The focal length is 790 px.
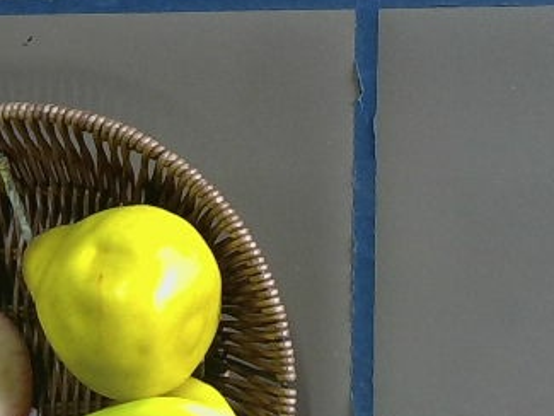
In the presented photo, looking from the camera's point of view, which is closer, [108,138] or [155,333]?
[155,333]

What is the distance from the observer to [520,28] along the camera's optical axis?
33.3 cm

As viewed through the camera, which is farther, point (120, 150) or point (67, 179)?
point (67, 179)

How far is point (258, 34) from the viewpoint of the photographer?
353mm

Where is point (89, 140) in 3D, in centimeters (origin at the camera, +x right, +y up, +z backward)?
(-7.8, 2.8, -33.3)

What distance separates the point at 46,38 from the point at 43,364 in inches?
5.90

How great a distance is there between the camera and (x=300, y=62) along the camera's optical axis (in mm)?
350

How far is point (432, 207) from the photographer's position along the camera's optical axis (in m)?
0.345

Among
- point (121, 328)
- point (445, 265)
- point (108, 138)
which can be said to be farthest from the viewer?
point (445, 265)

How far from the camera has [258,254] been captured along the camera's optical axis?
1.026 feet

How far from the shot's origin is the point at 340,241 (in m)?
0.352

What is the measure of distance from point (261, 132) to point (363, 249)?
2.76 inches

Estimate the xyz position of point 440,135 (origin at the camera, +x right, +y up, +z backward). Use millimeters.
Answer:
(72, 32, -342)

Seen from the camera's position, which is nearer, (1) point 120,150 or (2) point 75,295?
(2) point 75,295

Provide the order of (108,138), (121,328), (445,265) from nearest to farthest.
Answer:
(121,328)
(108,138)
(445,265)

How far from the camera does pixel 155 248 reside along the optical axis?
292 millimetres

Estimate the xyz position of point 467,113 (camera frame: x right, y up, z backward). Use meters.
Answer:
(0.083, 0.041, -0.339)

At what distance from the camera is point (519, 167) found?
0.337 m

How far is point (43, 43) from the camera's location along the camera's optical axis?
0.371 m

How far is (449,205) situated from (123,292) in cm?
14.6

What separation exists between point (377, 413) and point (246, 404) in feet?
0.200

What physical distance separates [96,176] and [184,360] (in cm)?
9.7
